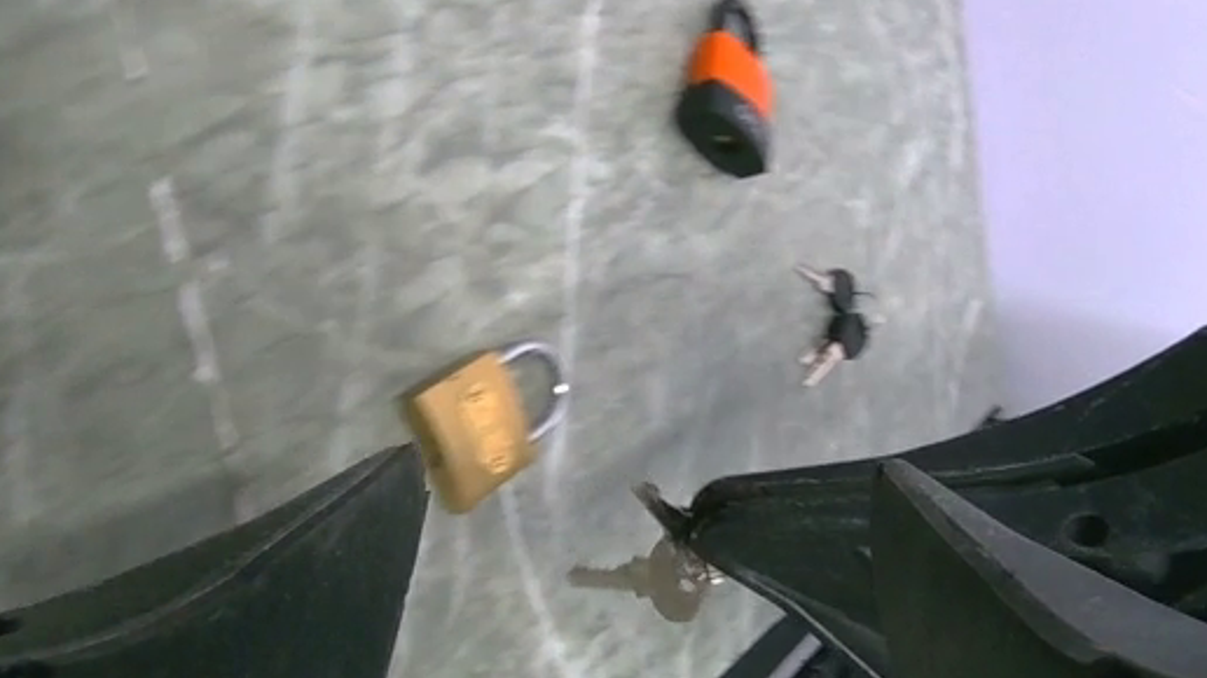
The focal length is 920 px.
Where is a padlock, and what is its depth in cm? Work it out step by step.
Location: (466, 417)
Endpoints: (464, 362), (521, 469)
Size in pixels = sqrt((521 - 464)**2 + (469 - 362)**2) = 121 px
True size ~ 3.6 cm
Distance = focal length * true size / size in pixels = 920 * 3.6 / 121 = 27.4 cm
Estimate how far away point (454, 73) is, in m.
0.267
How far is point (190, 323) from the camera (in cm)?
20.2
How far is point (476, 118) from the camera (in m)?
0.273
